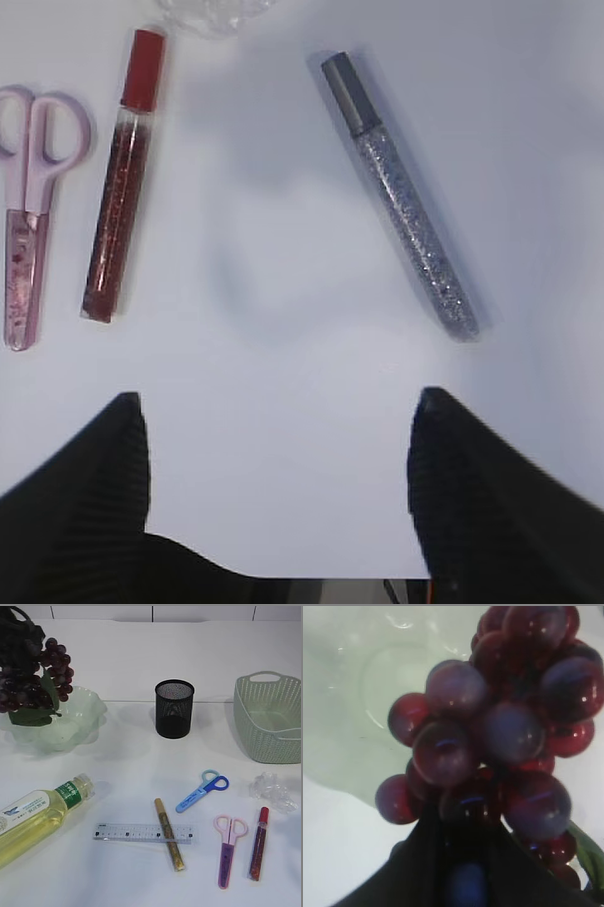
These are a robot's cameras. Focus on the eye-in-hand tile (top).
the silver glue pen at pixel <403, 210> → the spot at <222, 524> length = 7 inches.
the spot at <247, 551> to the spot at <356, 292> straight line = 6 inches.
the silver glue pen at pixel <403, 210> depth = 10 inches.
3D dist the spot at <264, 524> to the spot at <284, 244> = 5 inches.
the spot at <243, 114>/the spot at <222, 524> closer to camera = The spot at <243, 114>.
